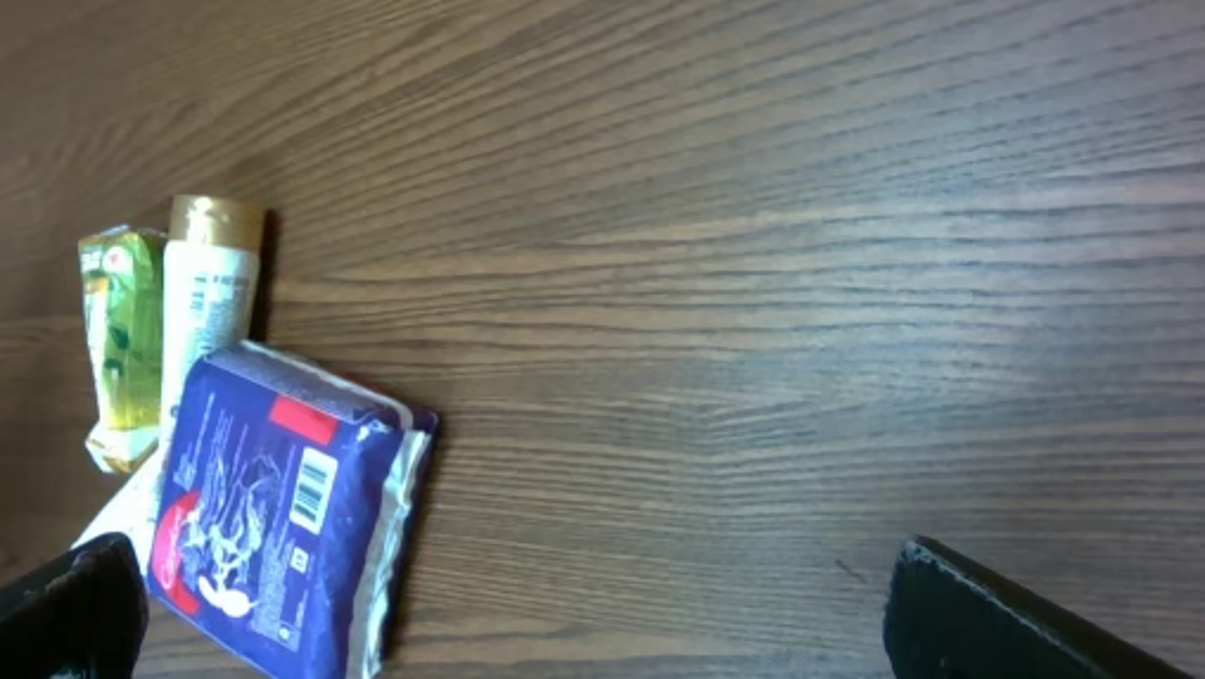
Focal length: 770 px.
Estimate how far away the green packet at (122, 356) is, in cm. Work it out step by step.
Actual size ≈ 13.5 cm
Opposite edges: (122, 226), (122, 471)
Size in the image = 471 − 226 = 245 px
Distance from the camera = focal length × actual size / size in the image = 770 × 13.5 / 245 = 42.4 cm
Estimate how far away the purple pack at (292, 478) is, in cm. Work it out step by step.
Actual size ≈ 13.1 cm
Opposite edges: (250, 661), (317, 370)
Size in the image = √((317 − 250)² + (661 − 370)²) = 299 px
Distance from the camera = focal length × actual size / size in the image = 770 × 13.1 / 299 = 33.7 cm
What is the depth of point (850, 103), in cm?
28.4
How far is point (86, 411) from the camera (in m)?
0.503
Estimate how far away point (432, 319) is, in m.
0.370
